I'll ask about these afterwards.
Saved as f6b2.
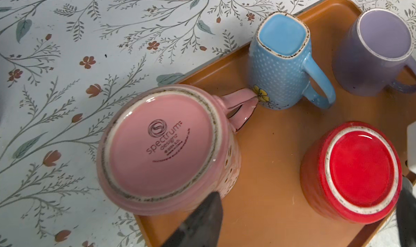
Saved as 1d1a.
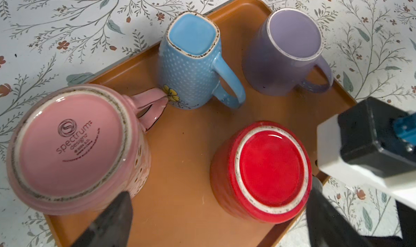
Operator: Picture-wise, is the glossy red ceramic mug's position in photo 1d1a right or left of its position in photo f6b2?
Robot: left
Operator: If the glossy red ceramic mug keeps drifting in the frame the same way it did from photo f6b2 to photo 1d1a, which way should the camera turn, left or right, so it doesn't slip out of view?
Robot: left
